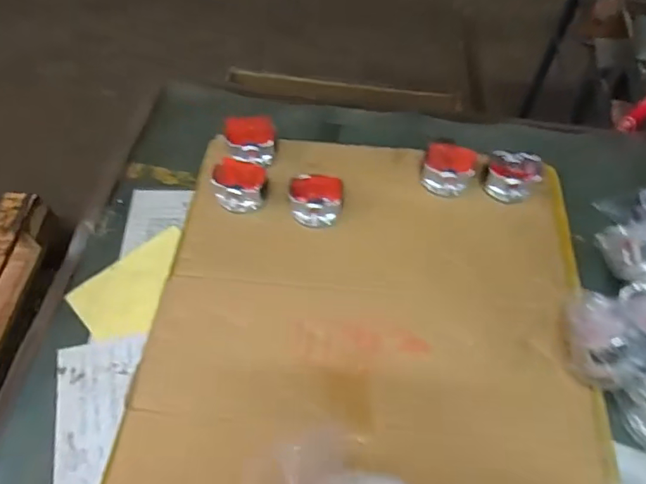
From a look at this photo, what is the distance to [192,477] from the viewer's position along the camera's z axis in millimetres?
497

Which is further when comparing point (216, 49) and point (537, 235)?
point (216, 49)

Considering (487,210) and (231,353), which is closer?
(231,353)

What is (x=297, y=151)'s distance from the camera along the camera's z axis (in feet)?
2.419

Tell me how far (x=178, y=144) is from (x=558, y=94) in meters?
1.009

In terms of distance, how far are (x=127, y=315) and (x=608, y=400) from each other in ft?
1.799

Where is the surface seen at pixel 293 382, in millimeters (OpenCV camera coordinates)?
(-32, 151, 537)

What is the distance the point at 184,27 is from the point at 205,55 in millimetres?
136

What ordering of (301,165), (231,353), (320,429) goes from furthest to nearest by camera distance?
(301,165) > (231,353) > (320,429)

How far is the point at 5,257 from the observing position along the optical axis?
1.242m

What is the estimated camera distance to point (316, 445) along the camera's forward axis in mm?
496

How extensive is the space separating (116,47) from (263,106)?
5.212 ft

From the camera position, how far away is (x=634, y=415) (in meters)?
0.516

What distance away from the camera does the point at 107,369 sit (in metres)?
0.561

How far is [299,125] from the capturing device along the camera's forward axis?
2.569 ft

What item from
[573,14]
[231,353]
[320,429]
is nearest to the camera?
[320,429]

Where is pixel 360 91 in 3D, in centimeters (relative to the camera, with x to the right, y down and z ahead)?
(8.8, -35.9, 119.1)

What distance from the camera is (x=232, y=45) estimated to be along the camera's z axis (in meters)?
2.149

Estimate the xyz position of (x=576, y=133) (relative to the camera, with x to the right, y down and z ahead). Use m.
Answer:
(0.388, -0.167, 0.767)

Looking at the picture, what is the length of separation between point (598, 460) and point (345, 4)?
1973mm

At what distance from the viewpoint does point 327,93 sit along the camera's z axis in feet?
3.974

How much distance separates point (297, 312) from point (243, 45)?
72.20 inches

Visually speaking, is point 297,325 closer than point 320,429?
No
